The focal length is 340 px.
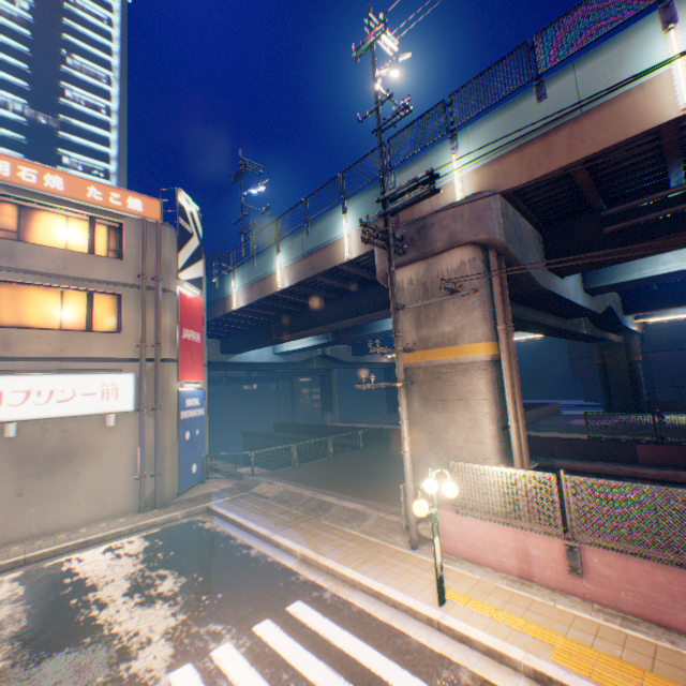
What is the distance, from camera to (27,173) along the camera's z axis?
1197 centimetres

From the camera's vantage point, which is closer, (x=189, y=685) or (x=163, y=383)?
(x=189, y=685)

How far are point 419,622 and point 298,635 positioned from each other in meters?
2.21

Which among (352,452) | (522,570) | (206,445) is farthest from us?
(352,452)

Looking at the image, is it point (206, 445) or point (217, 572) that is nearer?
point (217, 572)

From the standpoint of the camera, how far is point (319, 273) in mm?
15695

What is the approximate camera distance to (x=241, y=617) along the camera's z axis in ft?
22.1

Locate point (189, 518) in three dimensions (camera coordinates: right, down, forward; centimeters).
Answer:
(-555, 633, 1238)

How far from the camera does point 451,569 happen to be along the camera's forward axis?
298 inches

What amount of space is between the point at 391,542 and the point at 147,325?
1217 cm

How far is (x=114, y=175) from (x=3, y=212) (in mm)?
34162

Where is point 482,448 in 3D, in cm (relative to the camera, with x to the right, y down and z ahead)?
(376, 284, 921)

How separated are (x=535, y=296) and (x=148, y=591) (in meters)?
14.6

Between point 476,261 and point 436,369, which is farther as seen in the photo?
point 436,369

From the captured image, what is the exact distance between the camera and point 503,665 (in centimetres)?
521

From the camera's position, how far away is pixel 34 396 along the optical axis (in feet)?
37.0

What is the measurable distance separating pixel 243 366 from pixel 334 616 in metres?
28.7

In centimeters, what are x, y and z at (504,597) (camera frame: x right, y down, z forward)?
(306, 483, 650)

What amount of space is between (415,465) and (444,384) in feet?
9.13

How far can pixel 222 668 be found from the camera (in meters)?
5.53

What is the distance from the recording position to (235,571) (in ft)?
27.8

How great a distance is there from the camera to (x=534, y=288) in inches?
455

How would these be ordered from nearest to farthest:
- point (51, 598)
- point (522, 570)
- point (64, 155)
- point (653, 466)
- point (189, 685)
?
point (189, 685) → point (522, 570) → point (51, 598) → point (653, 466) → point (64, 155)
